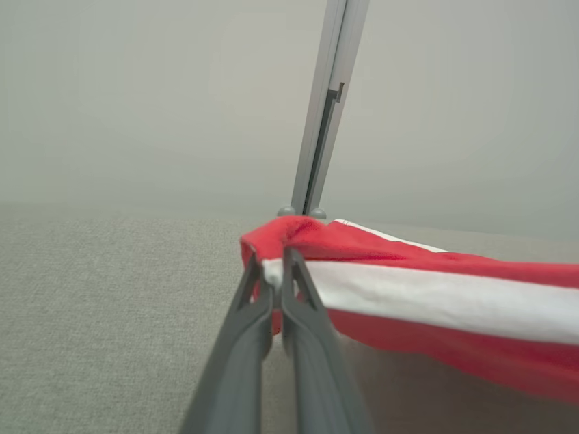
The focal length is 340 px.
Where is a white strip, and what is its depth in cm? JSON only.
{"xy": [469, 303], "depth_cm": 10.0}
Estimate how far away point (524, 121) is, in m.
0.673
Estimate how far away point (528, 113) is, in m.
0.664
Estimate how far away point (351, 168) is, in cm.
69.9
